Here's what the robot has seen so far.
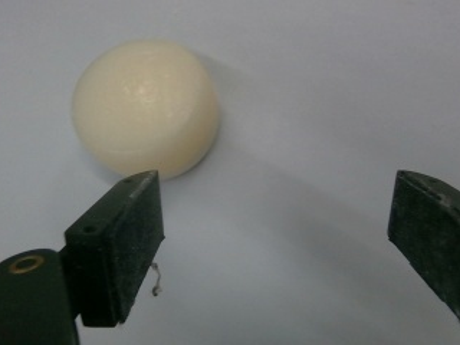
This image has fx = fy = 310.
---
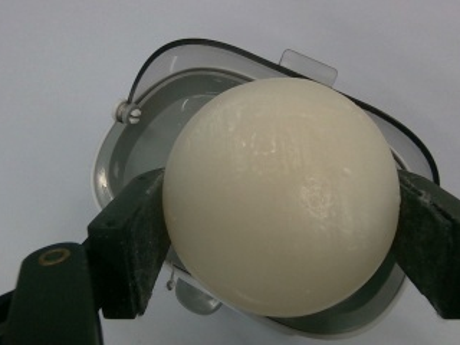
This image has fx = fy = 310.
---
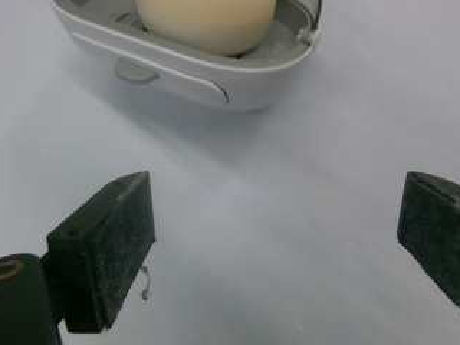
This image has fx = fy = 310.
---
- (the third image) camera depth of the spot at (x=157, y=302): 7 inches.
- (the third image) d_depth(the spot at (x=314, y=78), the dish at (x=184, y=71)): 2 inches.
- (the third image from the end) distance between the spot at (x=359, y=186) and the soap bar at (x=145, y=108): 4 inches.
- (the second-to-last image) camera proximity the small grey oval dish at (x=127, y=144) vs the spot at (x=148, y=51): The small grey oval dish at (x=127, y=144).
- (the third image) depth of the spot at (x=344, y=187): 7 inches.
